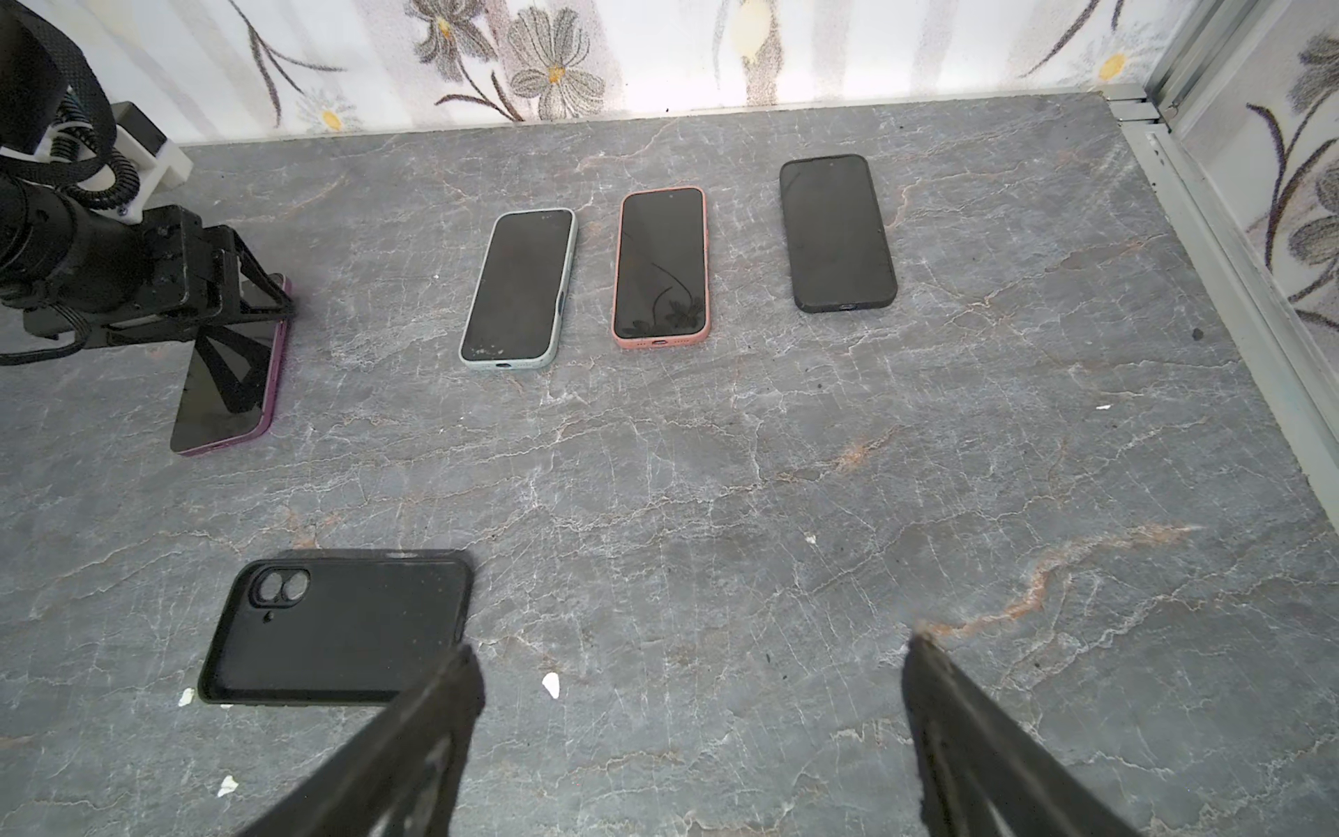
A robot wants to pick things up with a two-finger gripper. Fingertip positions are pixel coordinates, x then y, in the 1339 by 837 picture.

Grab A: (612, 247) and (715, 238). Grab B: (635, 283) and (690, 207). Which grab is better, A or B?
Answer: A

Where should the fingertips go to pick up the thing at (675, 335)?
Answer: [[607, 270], [717, 261]]

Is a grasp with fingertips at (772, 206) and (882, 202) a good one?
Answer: Yes

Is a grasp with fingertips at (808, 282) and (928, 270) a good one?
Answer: No

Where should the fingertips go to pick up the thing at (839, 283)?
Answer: [[775, 236], [888, 227]]

